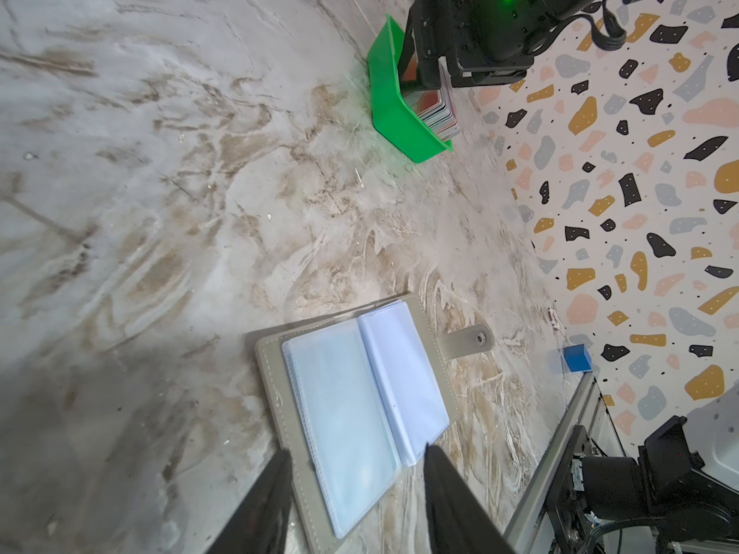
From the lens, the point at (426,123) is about 33 centimeters away.
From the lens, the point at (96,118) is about 14 centimeters away.
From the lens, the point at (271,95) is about 23 centimeters away.
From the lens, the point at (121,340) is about 12 centimeters away.
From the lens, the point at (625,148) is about 61 centimeters away.
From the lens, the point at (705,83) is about 54 centimeters away.
